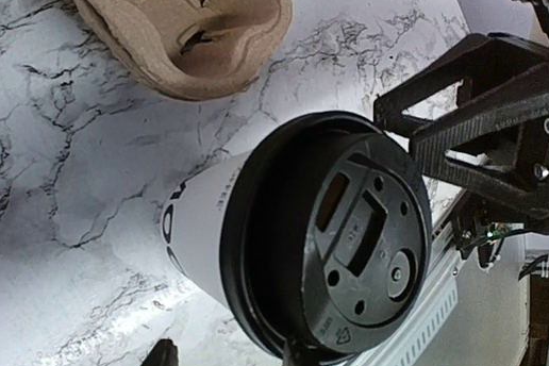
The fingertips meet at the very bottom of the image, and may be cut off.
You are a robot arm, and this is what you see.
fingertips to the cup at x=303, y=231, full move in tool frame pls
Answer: Right 0.8 in, up 1.2 in and forward 0.7 in.
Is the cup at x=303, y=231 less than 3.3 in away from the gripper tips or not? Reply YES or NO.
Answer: YES.
